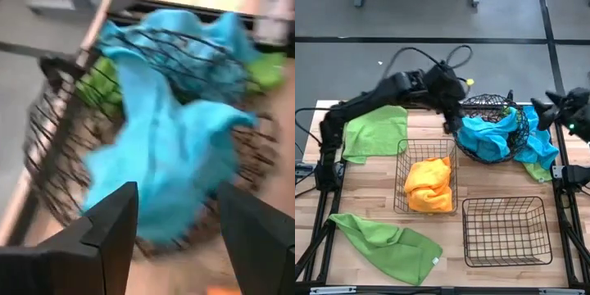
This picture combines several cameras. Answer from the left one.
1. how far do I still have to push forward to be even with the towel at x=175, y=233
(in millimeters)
153 millimeters
